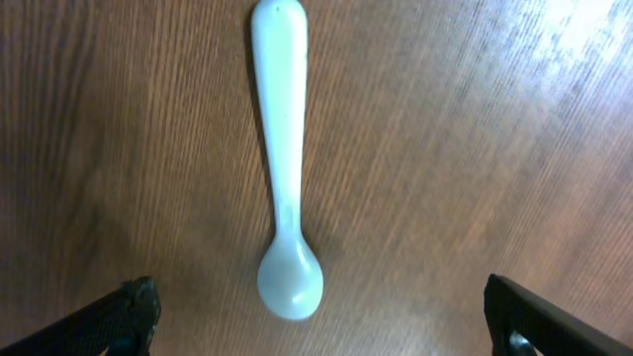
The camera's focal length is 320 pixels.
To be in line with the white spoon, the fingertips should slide 11 mm left.
